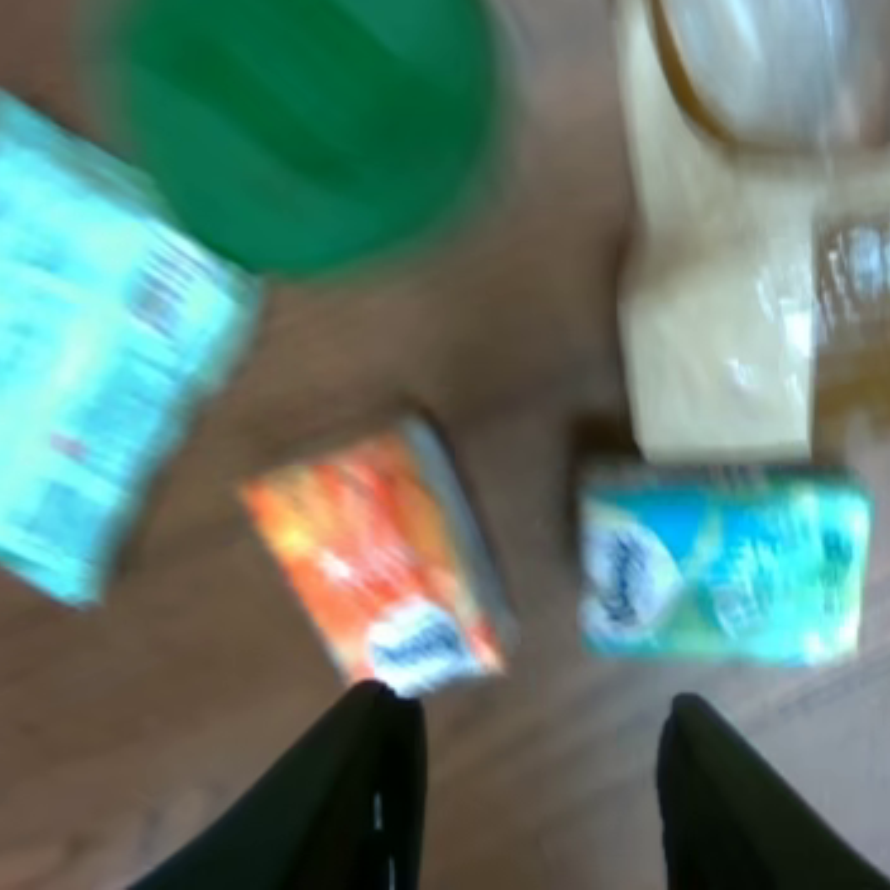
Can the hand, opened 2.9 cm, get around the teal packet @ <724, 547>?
no
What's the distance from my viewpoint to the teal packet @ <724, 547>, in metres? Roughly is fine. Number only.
0.21
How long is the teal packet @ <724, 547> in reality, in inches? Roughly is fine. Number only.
3
